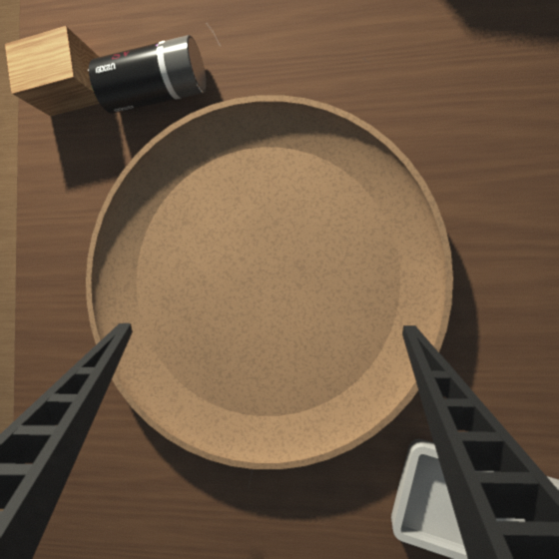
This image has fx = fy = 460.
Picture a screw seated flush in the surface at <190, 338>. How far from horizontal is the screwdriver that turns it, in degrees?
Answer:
90
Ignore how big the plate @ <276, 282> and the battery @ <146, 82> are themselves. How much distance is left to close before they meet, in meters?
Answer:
0.010
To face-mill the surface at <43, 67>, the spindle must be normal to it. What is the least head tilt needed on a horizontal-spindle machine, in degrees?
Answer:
90
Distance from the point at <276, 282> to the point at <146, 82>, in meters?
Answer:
0.112
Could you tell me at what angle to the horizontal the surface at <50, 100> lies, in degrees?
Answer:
90
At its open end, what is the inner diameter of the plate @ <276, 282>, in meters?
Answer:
0.166
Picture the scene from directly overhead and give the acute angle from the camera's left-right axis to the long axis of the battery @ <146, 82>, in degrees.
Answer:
8
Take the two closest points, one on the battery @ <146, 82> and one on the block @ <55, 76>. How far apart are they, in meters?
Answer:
0.005
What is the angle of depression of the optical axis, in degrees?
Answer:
80
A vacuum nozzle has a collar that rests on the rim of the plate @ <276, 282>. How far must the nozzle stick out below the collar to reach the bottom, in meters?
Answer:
0.011
